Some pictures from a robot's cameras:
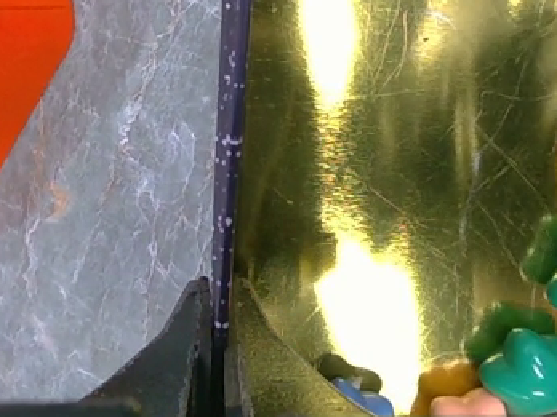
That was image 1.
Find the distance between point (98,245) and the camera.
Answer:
281 mm
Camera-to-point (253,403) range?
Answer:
77 mm
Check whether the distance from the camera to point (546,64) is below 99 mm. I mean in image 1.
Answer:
No
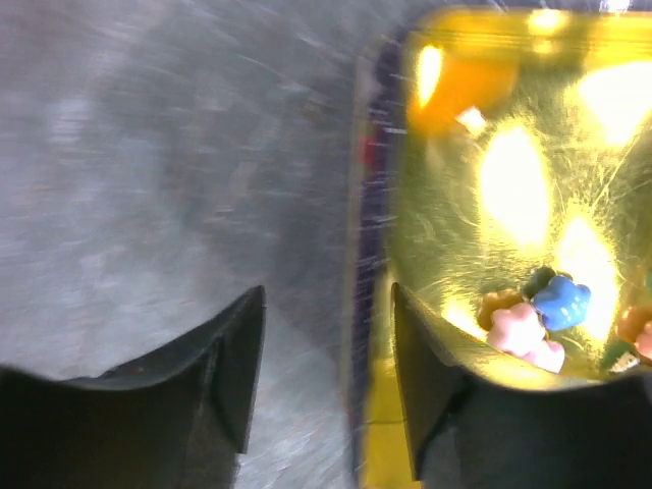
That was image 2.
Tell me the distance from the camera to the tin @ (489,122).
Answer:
152 mm
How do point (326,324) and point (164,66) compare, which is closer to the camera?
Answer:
Point (164,66)
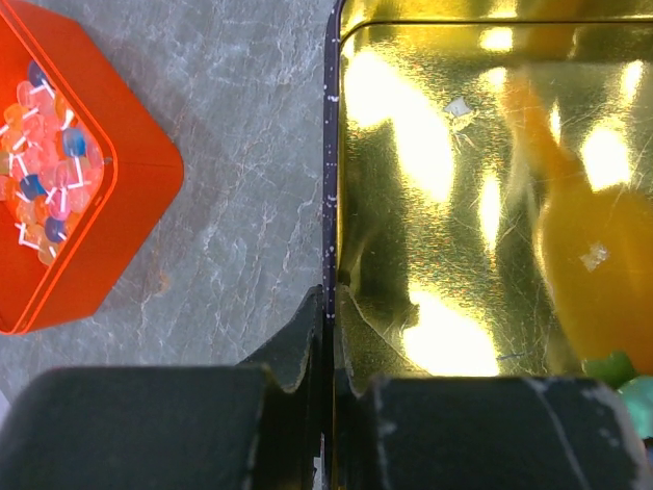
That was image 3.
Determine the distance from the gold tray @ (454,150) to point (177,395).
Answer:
165 mm
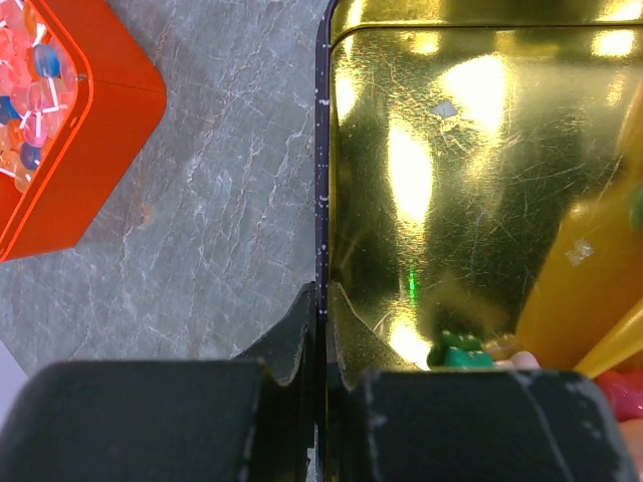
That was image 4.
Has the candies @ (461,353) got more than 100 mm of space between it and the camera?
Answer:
Yes
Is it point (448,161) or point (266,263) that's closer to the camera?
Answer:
Point (448,161)
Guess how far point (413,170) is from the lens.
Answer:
177 mm
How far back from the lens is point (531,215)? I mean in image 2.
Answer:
166 mm
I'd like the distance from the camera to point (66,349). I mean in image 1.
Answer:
309 mm
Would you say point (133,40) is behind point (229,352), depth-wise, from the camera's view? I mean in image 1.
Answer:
Yes
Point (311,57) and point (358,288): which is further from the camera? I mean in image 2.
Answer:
Point (358,288)
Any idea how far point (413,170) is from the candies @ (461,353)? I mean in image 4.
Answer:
89 mm
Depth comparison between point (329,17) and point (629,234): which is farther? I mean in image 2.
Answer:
Point (629,234)
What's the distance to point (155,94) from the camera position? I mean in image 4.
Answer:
250 mm
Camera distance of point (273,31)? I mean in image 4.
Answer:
219 mm
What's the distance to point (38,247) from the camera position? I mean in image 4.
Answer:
296 mm
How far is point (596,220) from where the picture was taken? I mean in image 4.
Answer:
164 mm
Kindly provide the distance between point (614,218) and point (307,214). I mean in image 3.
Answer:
154 mm
